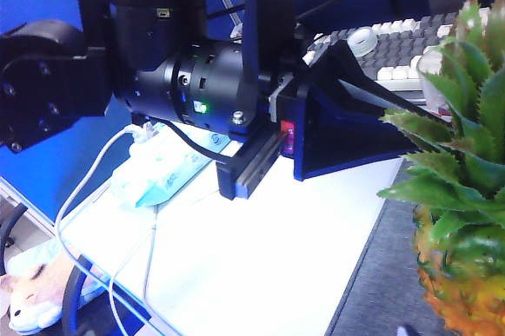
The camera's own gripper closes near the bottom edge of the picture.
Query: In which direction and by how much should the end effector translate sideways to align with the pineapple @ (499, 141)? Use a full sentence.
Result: The sideways correction needed to align the end effector with the pineapple @ (499, 141) is 0.105 m right.
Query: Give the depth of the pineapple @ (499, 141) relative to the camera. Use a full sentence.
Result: In this image, the depth of the pineapple @ (499, 141) is roughly 0.180 m.
